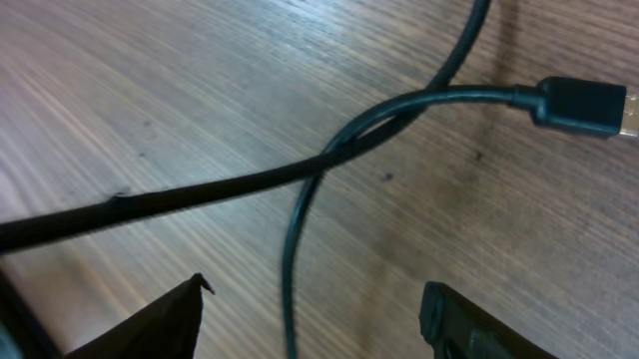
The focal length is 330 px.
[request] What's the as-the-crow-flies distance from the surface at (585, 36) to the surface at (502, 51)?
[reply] about 2.5 centimetres
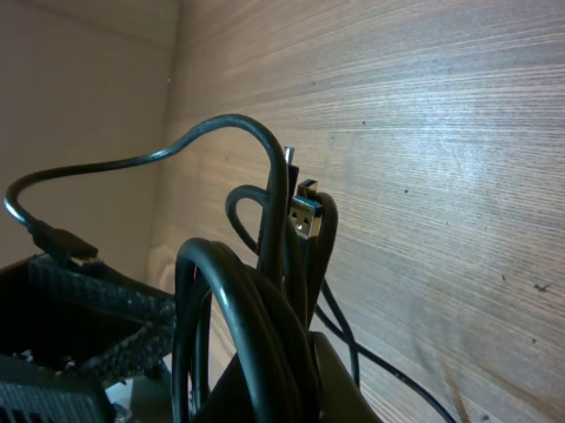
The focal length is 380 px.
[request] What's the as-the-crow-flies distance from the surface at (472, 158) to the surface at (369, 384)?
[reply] about 21.9 centimetres
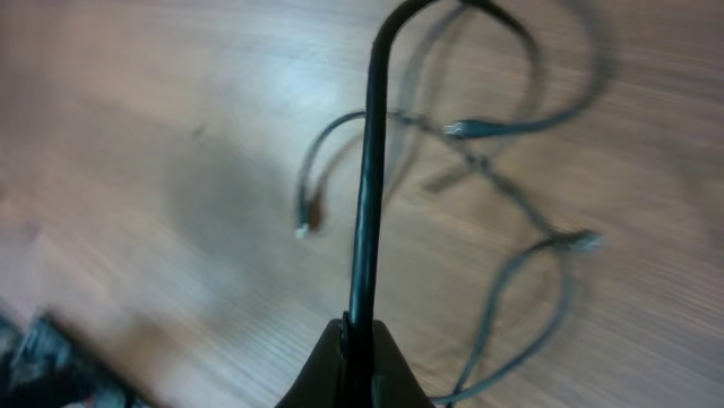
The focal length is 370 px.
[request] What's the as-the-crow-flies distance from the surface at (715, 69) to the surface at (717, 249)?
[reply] about 12.1 centimetres
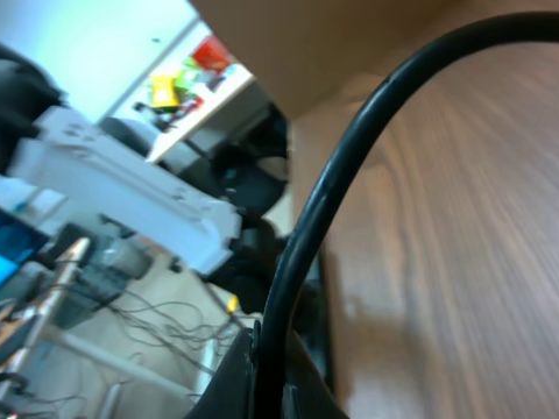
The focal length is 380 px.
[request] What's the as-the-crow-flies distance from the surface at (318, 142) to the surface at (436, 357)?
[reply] about 48.4 centimetres
